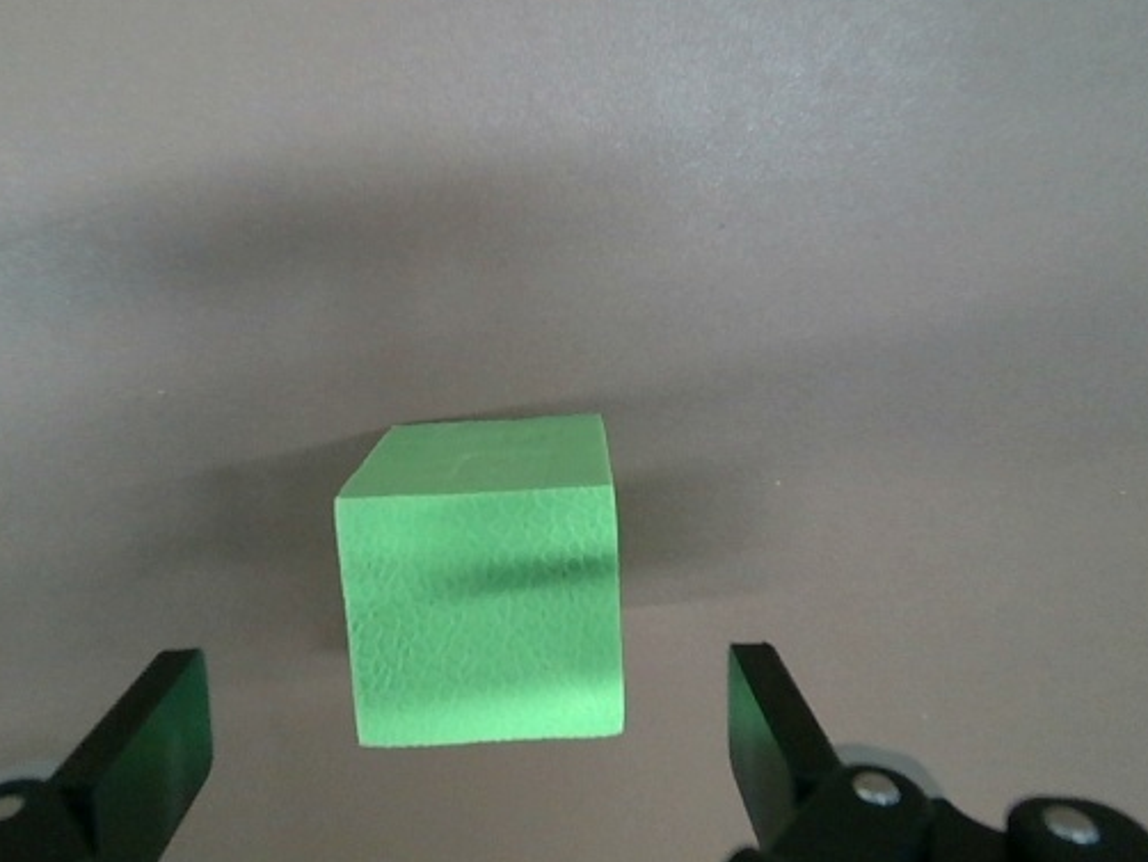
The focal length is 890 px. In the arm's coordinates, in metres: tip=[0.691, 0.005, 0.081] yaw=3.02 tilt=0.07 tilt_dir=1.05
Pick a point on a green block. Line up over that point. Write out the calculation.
Green block: at (474, 527)
Spot straight below the gripper: (482, 579)
Offset right in the picture ≈ -0.001 m
Offset up in the picture ≈ 0.012 m
Picture right, in the arm's axes = (cos(yaw), sin(yaw)) = (cos(3.02), sin(3.02)) = (-0.993, 0.121)
Picture up, in the arm's axes = (-sin(yaw), cos(yaw)) = (-0.121, -0.993)
Move = offset right × picture right + offset up × picture up = -0.001 × (-0.993, 0.121) + 0.012 × (-0.121, -0.993) = (0.000, -0.012) m
Goal = tip + move = (0.691, 0.005) + (0.000, -0.012) = (0.691, -0.007) m
Length of the move = √(0.000² + (-0.012)²) = 0.012 m
Lined up before the move (within 0.02 m)? 0.012 < 0.02, so yes
